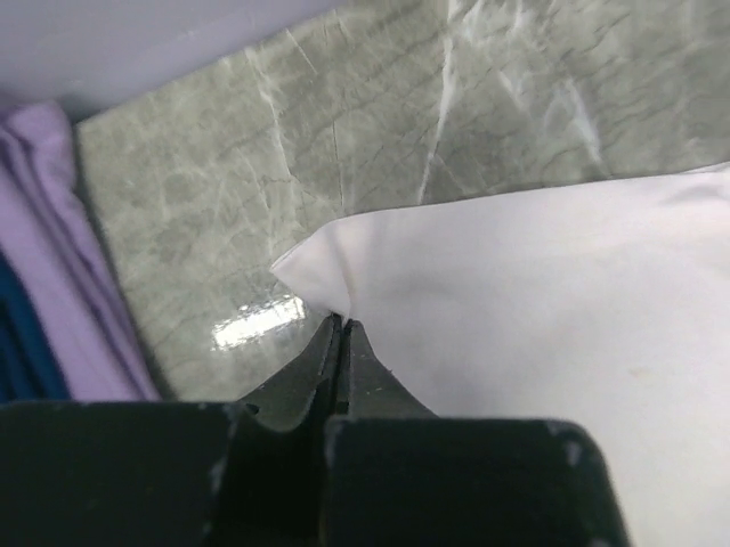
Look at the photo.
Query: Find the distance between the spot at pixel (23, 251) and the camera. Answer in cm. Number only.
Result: 15
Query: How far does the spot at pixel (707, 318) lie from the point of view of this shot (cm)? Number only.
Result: 16
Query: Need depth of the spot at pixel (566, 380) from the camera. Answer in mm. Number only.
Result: 165
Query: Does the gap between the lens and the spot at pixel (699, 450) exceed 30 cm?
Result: no
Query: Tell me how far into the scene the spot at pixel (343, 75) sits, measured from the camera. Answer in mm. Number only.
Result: 164
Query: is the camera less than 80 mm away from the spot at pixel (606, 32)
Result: no
